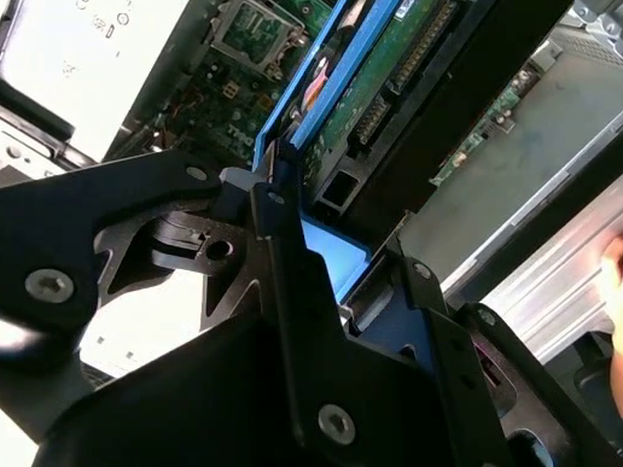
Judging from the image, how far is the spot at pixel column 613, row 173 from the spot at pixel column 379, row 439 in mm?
about 275 mm
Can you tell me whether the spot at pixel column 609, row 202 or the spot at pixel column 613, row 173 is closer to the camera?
the spot at pixel column 613, row 173
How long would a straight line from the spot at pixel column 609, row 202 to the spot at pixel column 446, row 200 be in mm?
about 179 mm
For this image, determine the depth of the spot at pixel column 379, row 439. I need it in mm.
about 72 mm
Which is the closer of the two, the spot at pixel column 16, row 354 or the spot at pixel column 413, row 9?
the spot at pixel column 16, row 354
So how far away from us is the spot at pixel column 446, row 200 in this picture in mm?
about 439 mm
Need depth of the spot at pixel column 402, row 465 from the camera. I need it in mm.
about 71 mm
